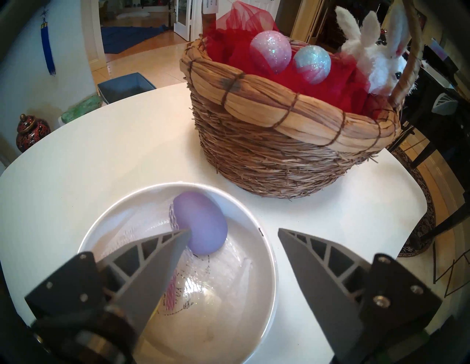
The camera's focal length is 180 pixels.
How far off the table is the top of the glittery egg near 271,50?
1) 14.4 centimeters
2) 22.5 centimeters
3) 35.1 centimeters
1
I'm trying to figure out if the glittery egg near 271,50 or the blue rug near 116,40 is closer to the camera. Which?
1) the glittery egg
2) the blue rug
1
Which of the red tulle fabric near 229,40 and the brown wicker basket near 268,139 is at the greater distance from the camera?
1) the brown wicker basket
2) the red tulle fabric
2
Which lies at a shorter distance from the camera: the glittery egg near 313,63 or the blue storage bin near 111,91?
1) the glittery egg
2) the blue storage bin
1
